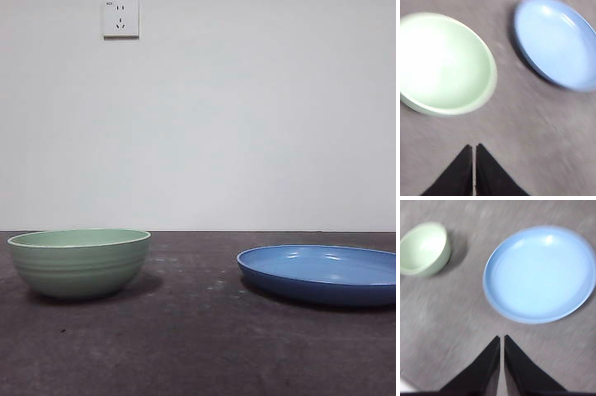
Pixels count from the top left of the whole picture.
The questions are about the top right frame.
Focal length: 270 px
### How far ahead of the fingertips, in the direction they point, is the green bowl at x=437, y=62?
26.5 centimetres

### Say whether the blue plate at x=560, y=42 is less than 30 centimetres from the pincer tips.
no

